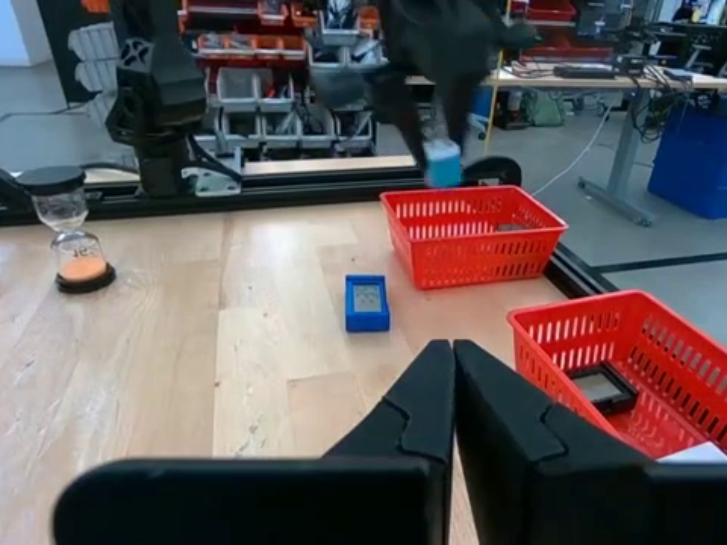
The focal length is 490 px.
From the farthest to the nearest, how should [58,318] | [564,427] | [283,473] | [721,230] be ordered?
[721,230] > [58,318] > [564,427] > [283,473]

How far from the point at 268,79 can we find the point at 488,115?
1932 millimetres

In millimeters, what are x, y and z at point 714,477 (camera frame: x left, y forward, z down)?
(-25, 32, 15)

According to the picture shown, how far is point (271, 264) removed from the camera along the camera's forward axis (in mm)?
485

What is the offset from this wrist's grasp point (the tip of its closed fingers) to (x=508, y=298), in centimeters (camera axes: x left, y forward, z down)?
(-11.0, 32.3, 0.5)

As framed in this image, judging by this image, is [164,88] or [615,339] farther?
[164,88]

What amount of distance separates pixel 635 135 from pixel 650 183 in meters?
0.535

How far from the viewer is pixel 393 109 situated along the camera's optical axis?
38.9cm

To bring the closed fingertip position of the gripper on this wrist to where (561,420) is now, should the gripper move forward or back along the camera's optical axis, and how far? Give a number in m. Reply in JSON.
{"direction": "back", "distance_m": 0.042}

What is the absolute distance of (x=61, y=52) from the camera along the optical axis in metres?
3.659

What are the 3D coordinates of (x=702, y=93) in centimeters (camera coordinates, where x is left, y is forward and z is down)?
(-174.4, 238.1, -92.6)

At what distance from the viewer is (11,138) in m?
3.167

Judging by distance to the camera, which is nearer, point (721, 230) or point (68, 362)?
point (68, 362)

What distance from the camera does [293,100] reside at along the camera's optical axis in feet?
6.853

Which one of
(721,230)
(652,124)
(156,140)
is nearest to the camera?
(156,140)

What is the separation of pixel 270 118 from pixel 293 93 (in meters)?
0.144

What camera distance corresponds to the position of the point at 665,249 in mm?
2232

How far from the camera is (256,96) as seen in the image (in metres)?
2.068

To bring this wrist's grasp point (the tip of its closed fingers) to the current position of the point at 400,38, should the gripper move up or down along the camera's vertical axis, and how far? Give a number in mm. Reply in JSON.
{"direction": "up", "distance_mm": 196}

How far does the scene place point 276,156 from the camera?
6.858ft

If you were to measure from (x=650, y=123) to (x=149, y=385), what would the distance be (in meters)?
3.119

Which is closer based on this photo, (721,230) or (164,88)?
(164,88)

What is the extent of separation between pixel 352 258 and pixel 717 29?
3.825m

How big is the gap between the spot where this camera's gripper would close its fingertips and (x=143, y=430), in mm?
260

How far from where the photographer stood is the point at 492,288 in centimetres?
44.6

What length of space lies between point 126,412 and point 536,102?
390.1 cm

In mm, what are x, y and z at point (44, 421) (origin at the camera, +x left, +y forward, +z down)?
(193, 313, 91)
